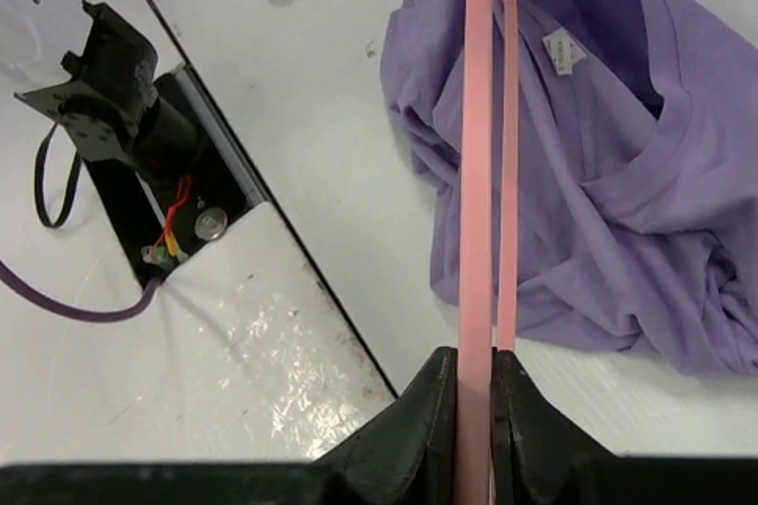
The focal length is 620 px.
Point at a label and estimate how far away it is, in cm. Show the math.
Position in the image: (564, 49)
Opposite edges: (553, 33), (573, 67)
Span in pixels = √((573 - 553)² + (67 - 33)²) = 39 px
True span ≈ 2.4 cm
Distance = focal length · true span / span in pixels = 620 · 2.4 / 39 = 38.2 cm
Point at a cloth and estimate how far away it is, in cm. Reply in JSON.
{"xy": [700, 232], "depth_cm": 36.9}
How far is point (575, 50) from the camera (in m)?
0.380
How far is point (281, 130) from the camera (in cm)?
53.3
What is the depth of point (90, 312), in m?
0.512
